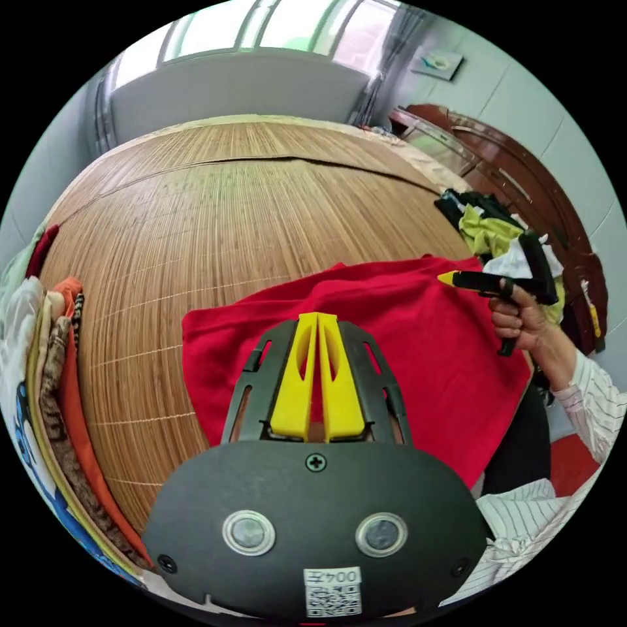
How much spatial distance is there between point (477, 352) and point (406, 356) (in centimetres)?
21.8

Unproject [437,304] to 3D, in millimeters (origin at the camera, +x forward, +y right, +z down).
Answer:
(324, 248, -29)

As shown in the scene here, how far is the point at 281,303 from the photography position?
9.35 inches

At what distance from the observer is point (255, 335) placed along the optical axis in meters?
0.219

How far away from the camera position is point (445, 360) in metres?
0.271

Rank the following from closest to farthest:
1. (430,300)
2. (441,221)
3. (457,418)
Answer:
(457,418) < (430,300) < (441,221)

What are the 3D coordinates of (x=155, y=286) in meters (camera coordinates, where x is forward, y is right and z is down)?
(0.212, -0.242, -0.049)

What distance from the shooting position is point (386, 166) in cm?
64.0

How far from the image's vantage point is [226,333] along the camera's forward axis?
0.204 metres

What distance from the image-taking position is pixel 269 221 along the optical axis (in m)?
0.318

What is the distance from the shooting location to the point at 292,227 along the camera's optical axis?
32.5 centimetres

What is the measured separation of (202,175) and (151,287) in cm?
36.0

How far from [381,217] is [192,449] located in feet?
1.909

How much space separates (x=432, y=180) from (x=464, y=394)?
1.237m

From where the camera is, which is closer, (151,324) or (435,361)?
(151,324)

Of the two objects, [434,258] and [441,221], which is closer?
[434,258]

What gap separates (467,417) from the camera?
9.12 inches

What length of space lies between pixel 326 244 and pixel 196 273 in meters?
0.227

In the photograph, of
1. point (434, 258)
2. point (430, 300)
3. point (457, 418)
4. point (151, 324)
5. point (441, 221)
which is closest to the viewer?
point (151, 324)

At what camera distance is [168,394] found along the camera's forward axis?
0.544 ft

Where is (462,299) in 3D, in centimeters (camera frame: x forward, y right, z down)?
(35.7, 35.1, -4.6)

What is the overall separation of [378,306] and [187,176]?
57.4 cm

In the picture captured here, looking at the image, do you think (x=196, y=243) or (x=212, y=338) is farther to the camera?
(x=196, y=243)
